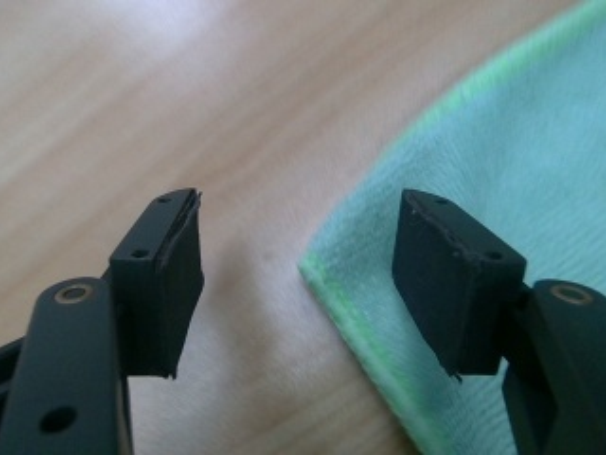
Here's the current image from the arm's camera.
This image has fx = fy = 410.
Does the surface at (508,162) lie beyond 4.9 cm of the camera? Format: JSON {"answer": true}
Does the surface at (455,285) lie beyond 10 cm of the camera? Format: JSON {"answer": false}
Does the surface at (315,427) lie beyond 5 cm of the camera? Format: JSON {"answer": true}
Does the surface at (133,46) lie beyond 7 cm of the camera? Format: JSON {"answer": true}
